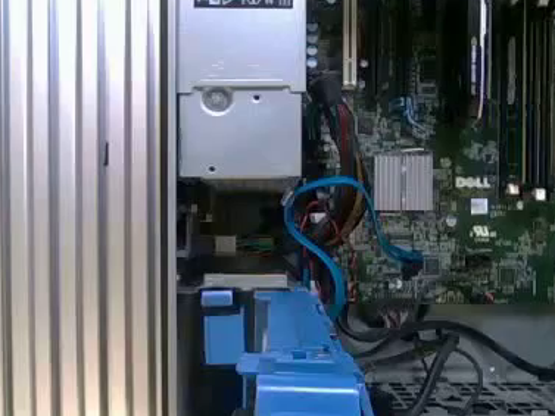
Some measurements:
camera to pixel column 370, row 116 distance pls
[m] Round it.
0.45
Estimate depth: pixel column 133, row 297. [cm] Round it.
45
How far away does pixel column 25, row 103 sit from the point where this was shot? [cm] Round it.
46
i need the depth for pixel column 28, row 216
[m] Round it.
0.45
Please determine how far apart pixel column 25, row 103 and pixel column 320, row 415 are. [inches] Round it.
17
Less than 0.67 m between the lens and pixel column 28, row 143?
Yes.
